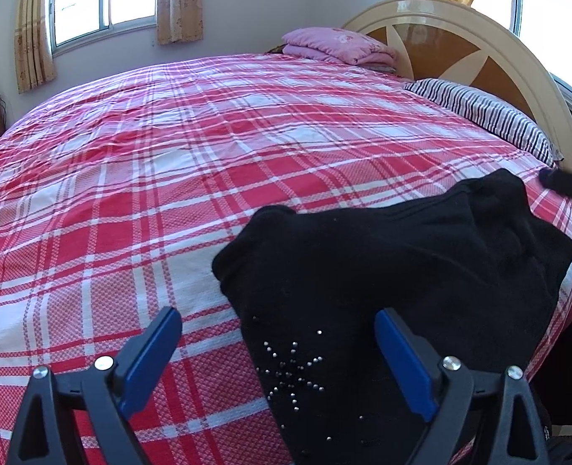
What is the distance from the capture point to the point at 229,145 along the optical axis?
10.96 inches

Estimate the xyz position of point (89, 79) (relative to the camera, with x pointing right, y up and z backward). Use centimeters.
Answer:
(-156.7, 126.4, -133.1)

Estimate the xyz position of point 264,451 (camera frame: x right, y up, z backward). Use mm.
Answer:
(-9, -106, -90)

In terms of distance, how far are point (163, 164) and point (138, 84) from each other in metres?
0.58

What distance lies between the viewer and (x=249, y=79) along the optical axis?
56.5cm

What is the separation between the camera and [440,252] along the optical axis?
12.9 cm

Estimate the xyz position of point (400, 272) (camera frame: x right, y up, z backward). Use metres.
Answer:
(0.058, -0.020, -0.119)

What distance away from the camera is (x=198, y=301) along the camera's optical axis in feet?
0.47

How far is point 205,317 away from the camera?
0.447ft

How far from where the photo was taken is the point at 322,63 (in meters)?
0.92

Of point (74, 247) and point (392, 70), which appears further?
point (392, 70)

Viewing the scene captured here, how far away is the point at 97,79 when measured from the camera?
1366 millimetres

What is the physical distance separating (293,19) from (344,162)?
2387 millimetres

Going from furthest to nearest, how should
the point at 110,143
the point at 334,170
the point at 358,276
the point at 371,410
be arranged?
1. the point at 110,143
2. the point at 334,170
3. the point at 358,276
4. the point at 371,410

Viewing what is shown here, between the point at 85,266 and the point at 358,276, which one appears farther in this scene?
the point at 85,266

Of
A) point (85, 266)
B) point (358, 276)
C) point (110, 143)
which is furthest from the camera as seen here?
point (110, 143)

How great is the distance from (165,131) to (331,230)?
0.29m

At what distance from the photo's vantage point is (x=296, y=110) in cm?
38.4

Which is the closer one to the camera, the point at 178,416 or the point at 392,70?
the point at 178,416

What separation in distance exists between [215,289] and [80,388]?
10.5 cm

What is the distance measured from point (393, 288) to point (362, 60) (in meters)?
1.22

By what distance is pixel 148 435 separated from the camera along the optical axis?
0.273ft

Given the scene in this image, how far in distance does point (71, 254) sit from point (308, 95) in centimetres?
49.7
